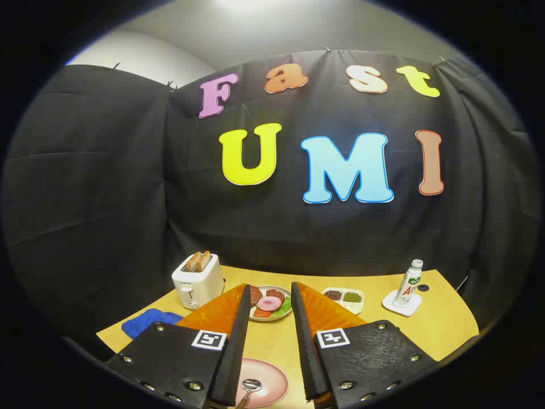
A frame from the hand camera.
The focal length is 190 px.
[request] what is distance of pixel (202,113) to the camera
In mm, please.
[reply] 849 millimetres
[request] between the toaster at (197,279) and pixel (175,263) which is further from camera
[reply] Pixel (175,263)
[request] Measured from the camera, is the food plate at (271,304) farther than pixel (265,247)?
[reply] No
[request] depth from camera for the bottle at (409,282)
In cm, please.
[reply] 39.2 centimetres
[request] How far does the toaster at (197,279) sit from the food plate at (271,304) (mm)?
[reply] 236 millimetres
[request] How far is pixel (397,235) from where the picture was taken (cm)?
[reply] 61.5 centimetres
